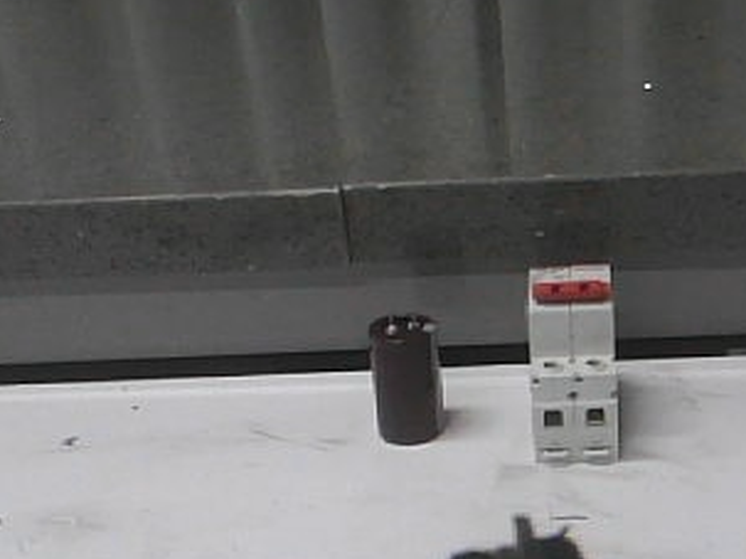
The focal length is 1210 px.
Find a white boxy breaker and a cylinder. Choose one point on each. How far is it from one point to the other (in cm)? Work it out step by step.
White boxy breaker: pixel (567, 296), depth ≈ 49.6 cm
Cylinder: pixel (409, 395), depth ≈ 52.2 cm
Difference across the image ≈ 7.9 cm
Depth difference = 52.2 - 49.6 = 2.6 cm
Total distance = √(difference across the image² + depth difference²) = √(7.9² + 2.6²) = 8.3 cm
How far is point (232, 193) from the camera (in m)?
0.574
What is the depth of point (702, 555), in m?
0.443
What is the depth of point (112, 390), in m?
0.604
